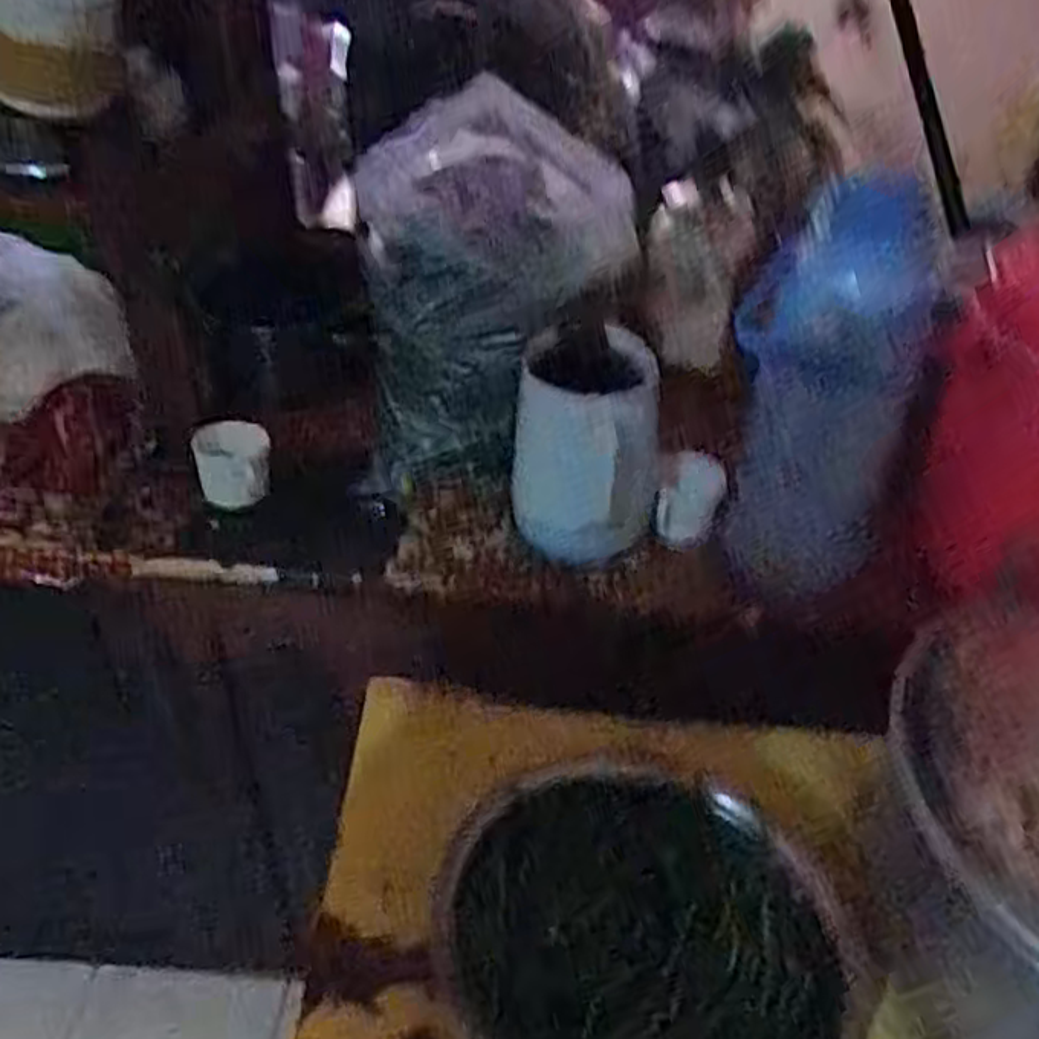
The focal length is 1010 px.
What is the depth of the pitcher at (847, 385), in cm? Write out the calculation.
Edges: (864, 171), (783, 598)
Real span ≈ 39.3 cm
Span in the image = sqrt((864 - 783)^2 + (598 - 171)^2) = 435 px
Distance = focal length * real span / span in the image = 1010 * 39.3 / 435 = 91.2 cm
